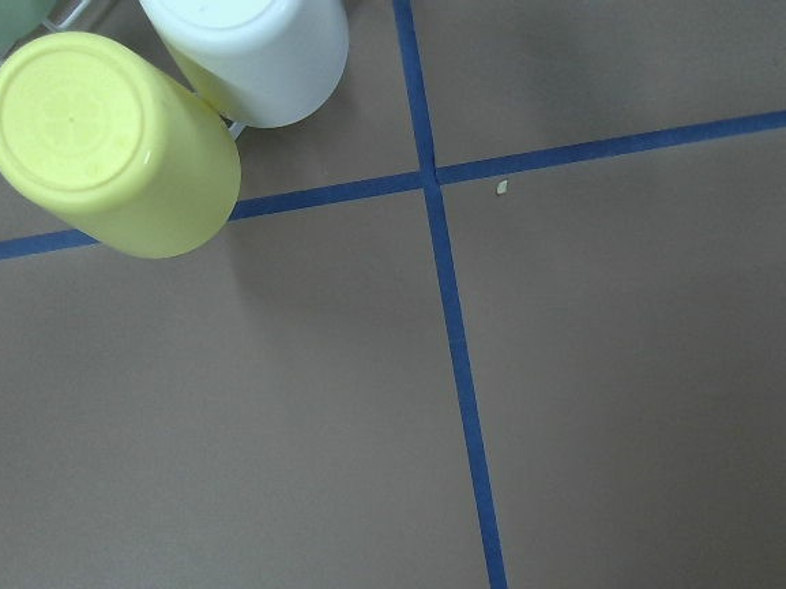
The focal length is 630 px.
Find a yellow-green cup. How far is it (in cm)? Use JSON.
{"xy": [108, 143], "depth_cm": 19.8}
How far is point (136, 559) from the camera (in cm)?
36.4
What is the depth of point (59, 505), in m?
0.361
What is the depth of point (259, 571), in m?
0.366
